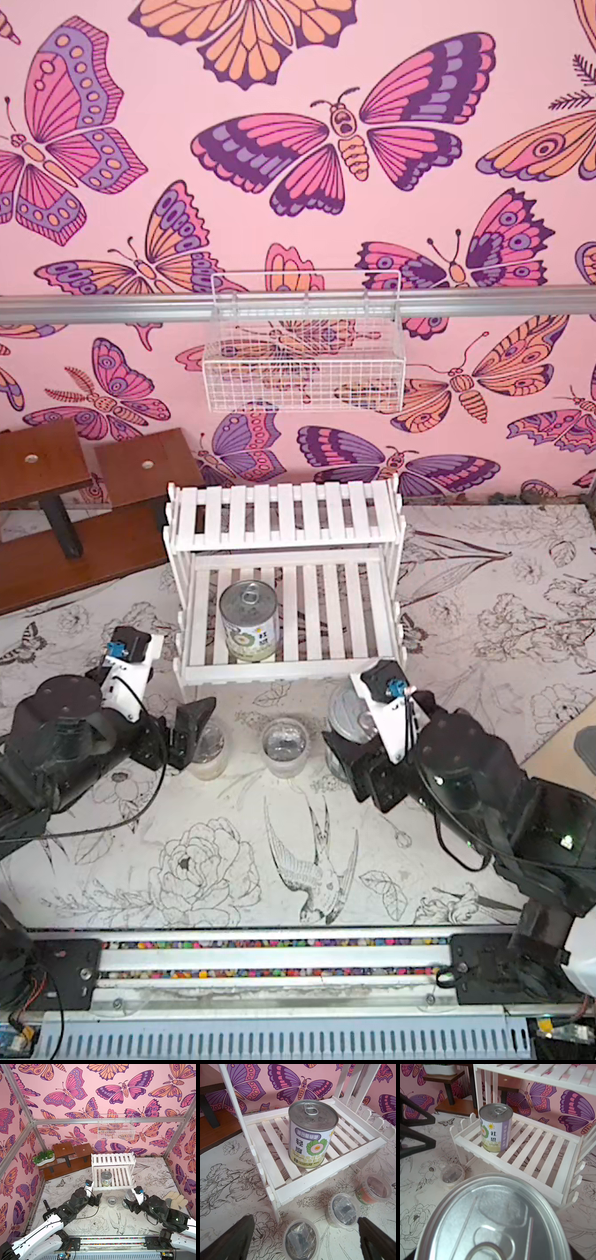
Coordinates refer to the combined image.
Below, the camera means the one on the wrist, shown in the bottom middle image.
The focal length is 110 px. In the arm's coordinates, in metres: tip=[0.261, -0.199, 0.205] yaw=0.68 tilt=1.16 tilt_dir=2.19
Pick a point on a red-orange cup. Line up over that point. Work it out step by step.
Red-orange cup: pixel (374, 1189)
Where the gripper would land: (296, 1240)
Offset right in the picture ≈ 0.191 m
Offset up in the picture ≈ 0.099 m
Picture right, in the arm's axes = (cos(yaw), sin(yaw)) = (cos(0.68), sin(0.68)) = (0.778, 0.629)
Picture up, in the arm's axes = (-sin(yaw), cos(yaw)) = (-0.629, 0.778)
Move = offset right × picture right + offset up × picture up = 0.191 × (0.778, 0.629) + 0.099 × (-0.629, 0.778) = (0.086, 0.197) m
Target = tip + move = (0.261, -0.199) + (0.086, 0.197) = (0.347, -0.002) m
Length of the move = √(0.086² + 0.197²) = 0.215 m
Lined up to begin with (within 0.02 m)? 0.215 ≥ 0.02, so no
